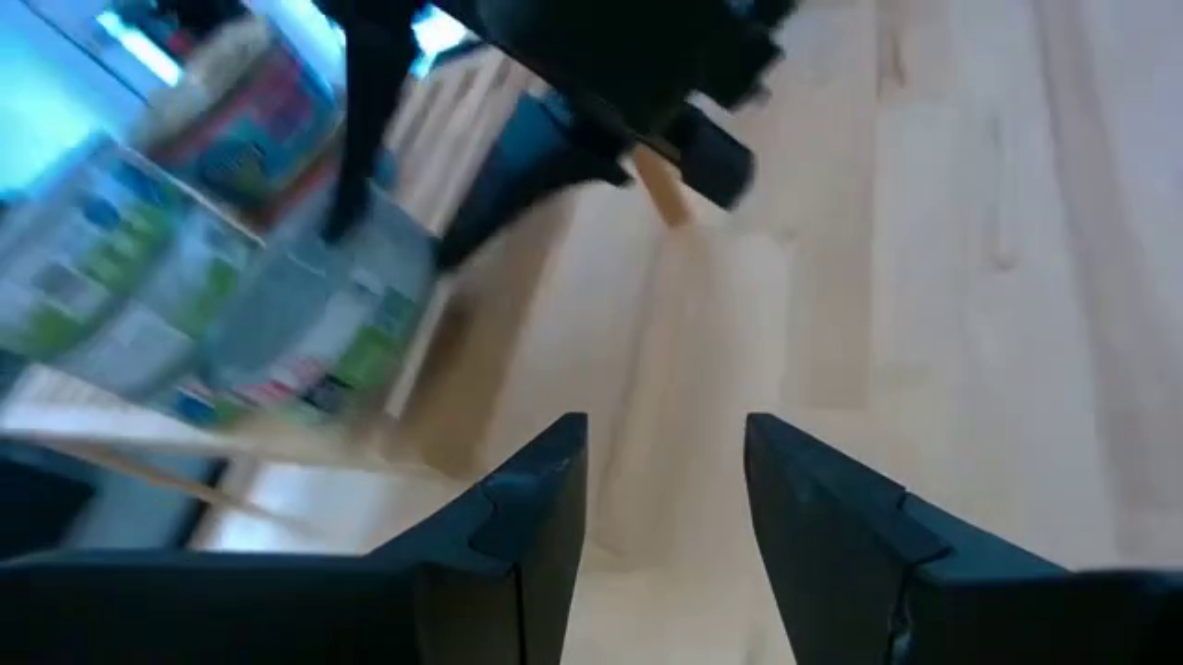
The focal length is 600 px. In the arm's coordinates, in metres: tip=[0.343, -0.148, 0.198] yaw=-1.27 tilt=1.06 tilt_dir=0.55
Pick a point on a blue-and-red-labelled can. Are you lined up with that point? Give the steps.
Blue-and-red-labelled can: at (235, 130)
Going straight down, the gripper lands at: (814, 646)
Gap right in the image ≈ -0.165 m
Gap up in the image ≈ 0.170 m
Image right, in the arm's axes = (cos(yaw), sin(yaw)) = (cos(-1.27), sin(-1.27)) = (0.296, -0.955)
Image up, in the arm's axes = (-sin(yaw), cos(yaw)) = (0.955, 0.296)
Move = gap right * image right + gap up * image up = -0.165 * (0.296, -0.955) + 0.170 * (0.955, 0.296) = (0.114, 0.208) m
New position = tip + move = (0.343, -0.148) + (0.114, 0.208) = (0.457, 0.060) m
Length of the move = sqrt(0.114^2 + 0.208^2) = 0.237 m
Lined up (within 0.02 m)? 0.237 >= 0.02, so no
